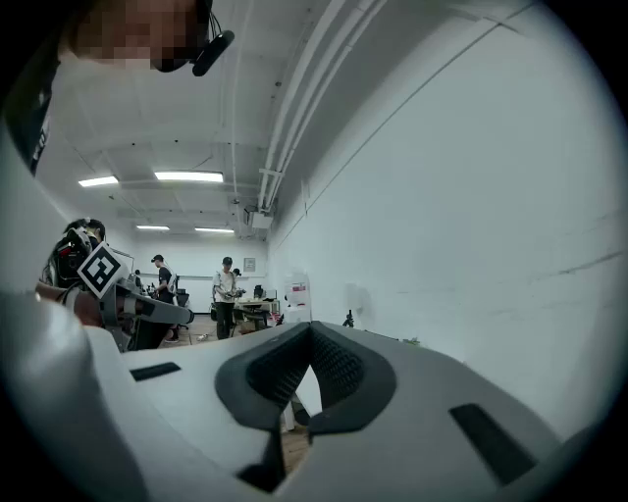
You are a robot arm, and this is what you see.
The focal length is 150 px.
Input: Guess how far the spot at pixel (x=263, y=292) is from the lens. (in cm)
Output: The depth is 517.6cm.
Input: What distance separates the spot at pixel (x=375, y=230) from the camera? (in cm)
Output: Around 92.8cm.
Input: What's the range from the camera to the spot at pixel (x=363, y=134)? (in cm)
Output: It's roughly 101.9cm from the lens.
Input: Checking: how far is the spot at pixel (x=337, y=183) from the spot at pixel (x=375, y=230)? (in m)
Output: About 0.725m.
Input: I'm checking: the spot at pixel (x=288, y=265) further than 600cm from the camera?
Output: No.
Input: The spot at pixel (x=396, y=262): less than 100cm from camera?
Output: Yes.
